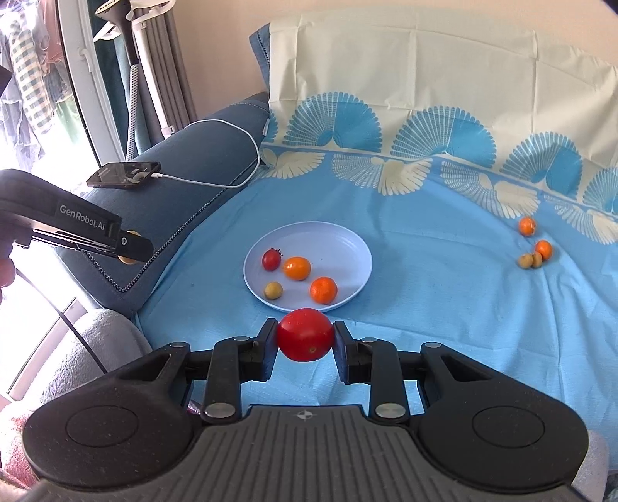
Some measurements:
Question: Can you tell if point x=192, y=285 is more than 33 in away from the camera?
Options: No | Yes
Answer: No

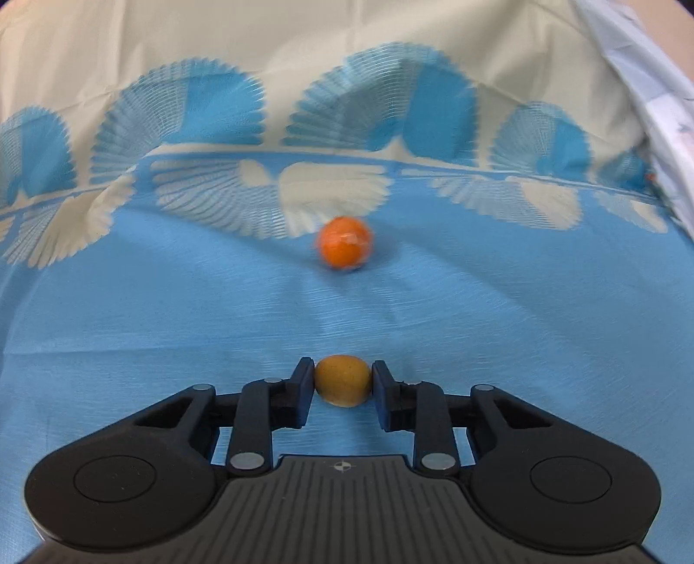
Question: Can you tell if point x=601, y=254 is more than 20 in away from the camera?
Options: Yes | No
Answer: No

